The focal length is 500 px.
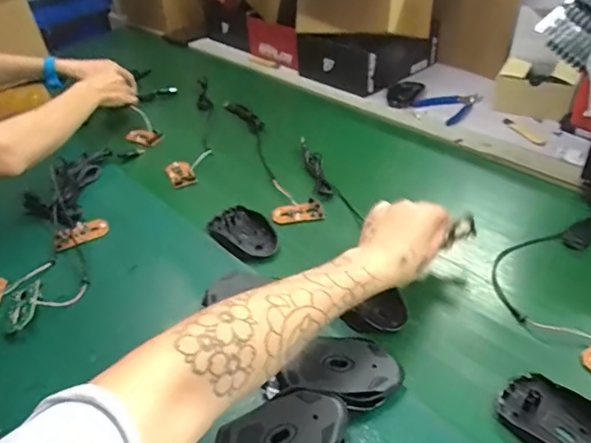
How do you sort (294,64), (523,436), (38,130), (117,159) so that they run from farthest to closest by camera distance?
1. (294,64)
2. (117,159)
3. (38,130)
4. (523,436)

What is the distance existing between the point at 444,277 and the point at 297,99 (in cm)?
56.8

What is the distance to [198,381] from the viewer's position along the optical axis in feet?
1.036

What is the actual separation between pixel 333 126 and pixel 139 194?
1.557 ft

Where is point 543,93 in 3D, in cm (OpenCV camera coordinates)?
(41.4, -21.4, 83.0)

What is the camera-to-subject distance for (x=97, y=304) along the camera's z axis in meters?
0.620

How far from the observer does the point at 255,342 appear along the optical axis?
0.349m

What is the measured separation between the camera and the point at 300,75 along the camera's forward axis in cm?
107.6

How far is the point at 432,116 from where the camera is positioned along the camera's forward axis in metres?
0.877

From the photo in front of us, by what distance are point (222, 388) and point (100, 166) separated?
600mm

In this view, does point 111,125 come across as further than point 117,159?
Yes

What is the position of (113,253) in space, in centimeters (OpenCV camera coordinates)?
(-23.9, 4.1, 65.4)

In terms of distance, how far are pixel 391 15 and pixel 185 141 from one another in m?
0.428

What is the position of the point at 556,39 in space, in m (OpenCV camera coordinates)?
(0.288, -0.200, 0.548)

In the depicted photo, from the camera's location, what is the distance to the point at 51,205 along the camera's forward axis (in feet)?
2.389

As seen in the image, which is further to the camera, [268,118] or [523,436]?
[268,118]

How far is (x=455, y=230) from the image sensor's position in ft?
1.855

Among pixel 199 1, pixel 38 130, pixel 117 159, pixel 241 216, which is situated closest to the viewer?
pixel 241 216

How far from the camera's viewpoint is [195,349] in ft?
1.043

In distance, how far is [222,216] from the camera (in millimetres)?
688

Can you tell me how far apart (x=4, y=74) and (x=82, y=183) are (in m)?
0.585

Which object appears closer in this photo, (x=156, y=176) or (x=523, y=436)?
(x=523, y=436)

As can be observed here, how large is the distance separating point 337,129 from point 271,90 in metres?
0.159
